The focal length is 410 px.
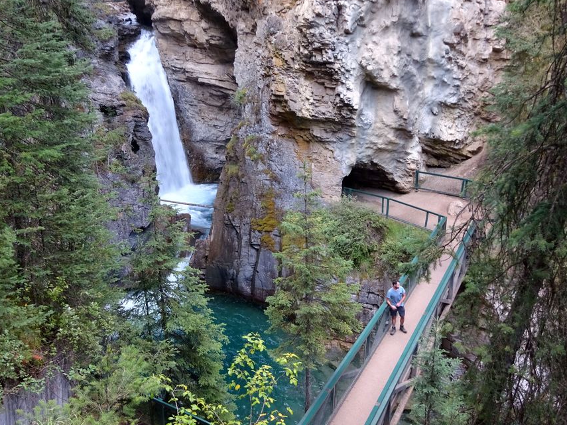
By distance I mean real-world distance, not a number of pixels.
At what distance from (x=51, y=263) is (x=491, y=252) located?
8.55 metres

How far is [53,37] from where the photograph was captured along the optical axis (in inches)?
422

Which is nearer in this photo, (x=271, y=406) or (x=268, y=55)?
(x=271, y=406)

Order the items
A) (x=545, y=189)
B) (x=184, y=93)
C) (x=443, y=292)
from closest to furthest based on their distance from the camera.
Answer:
(x=545, y=189)
(x=443, y=292)
(x=184, y=93)

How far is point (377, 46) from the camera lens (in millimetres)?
16348

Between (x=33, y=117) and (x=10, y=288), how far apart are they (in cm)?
366

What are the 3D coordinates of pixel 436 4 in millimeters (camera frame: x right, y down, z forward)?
(6149, -8409, 16804)

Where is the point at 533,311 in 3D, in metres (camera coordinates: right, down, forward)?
(2.43, 0.97, 4.03)

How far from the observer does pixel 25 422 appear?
6.35 m

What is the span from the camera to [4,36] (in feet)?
29.0

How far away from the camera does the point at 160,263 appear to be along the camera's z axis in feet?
33.8

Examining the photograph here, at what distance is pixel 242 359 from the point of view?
564cm

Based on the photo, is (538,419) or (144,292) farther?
(144,292)

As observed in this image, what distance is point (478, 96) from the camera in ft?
60.0

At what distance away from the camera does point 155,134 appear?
2412 centimetres

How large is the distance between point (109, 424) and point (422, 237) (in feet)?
15.3

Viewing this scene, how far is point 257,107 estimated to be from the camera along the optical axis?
58.5 feet

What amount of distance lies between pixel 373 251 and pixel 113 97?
47.5ft

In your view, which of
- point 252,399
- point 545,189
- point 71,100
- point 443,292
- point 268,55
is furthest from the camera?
point 268,55

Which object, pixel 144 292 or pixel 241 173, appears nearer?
pixel 144 292

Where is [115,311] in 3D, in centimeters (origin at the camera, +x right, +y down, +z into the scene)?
(-417, 247, 998)

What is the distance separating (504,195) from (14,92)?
28.1 feet

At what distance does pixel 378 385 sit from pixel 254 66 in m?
14.1
